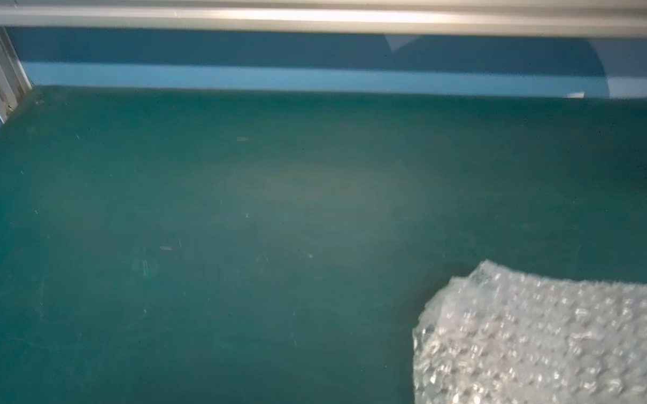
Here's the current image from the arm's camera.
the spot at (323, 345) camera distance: 7.7in.
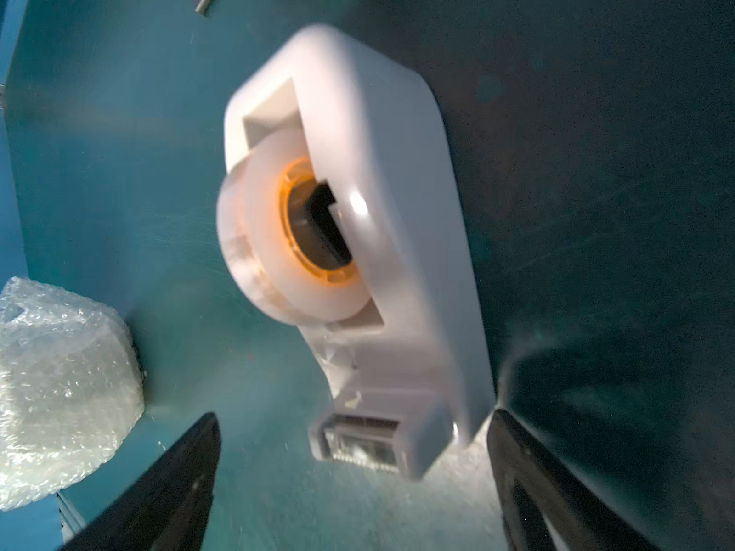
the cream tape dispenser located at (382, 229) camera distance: 2.8in.
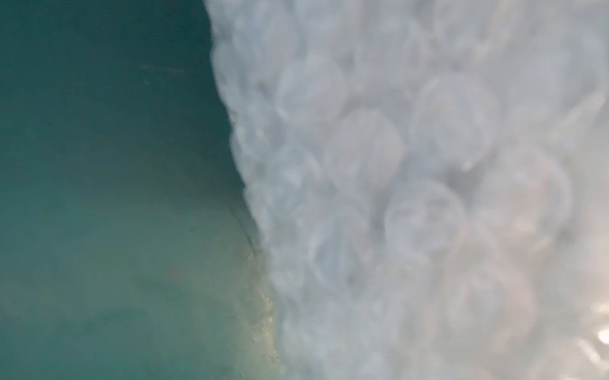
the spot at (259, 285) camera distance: 5.5in.
